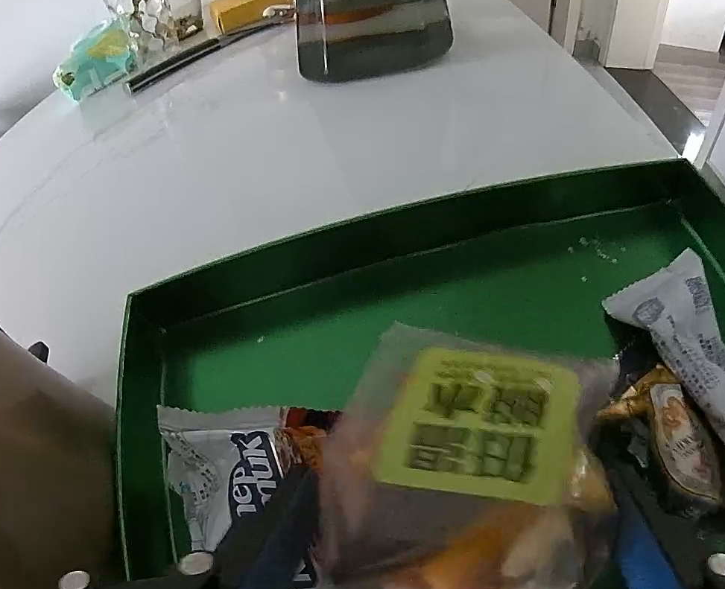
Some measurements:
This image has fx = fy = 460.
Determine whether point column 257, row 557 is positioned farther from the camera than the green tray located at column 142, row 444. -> no
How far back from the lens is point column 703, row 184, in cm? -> 18.2 cm
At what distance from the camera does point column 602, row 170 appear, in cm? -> 19.3 cm
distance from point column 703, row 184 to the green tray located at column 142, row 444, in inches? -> 11.5 in
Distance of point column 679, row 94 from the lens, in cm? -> 159.7 cm
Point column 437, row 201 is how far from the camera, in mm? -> 195 mm
